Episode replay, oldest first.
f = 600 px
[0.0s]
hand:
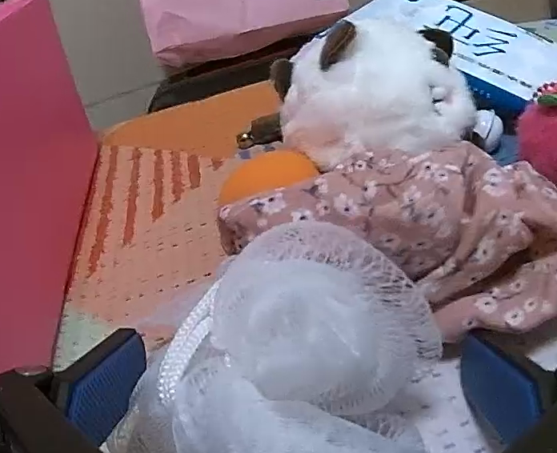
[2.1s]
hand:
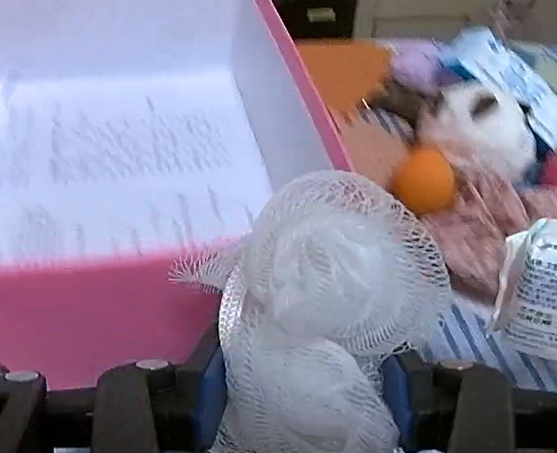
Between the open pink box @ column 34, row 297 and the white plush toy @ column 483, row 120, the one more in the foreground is the open pink box.
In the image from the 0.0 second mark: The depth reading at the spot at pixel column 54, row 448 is 7.4 cm.
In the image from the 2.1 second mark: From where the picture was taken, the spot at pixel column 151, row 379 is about 10.9 cm away.
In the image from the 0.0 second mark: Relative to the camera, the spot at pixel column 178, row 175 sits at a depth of 31.1 cm.
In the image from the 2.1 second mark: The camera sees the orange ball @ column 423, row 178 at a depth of 37.2 cm.
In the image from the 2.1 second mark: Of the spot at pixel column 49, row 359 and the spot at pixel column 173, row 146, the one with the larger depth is the spot at pixel column 173, row 146.
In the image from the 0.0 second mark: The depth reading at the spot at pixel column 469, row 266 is 14.1 cm.
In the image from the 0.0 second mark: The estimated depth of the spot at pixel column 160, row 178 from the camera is 31.8 cm.
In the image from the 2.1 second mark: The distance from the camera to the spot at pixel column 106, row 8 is 41.5 cm.
